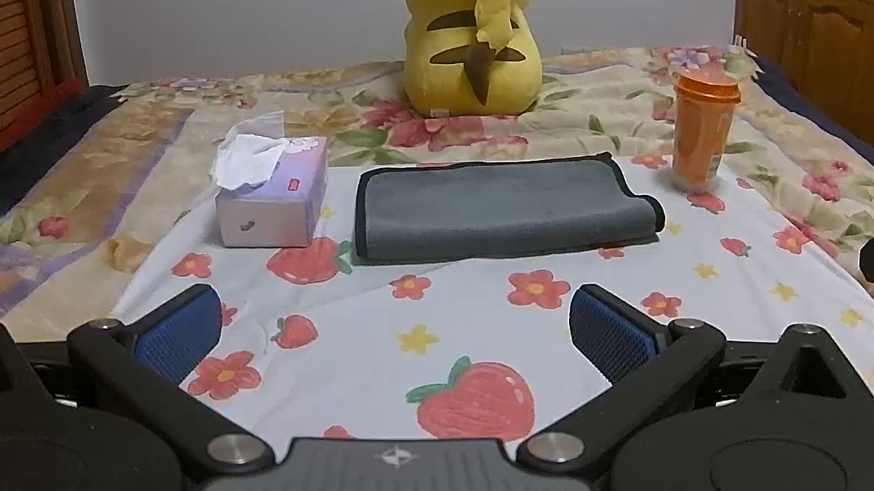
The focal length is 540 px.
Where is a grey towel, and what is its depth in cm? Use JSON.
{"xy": [496, 209], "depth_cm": 55.1}
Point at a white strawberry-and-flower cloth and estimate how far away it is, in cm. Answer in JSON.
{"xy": [467, 316], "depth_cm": 41.8}
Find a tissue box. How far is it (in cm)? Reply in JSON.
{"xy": [273, 199], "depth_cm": 50.2}
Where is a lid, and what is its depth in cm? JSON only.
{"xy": [707, 86], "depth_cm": 53.3}
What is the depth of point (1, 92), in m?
0.721
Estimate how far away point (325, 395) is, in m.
0.342
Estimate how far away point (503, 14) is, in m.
0.809
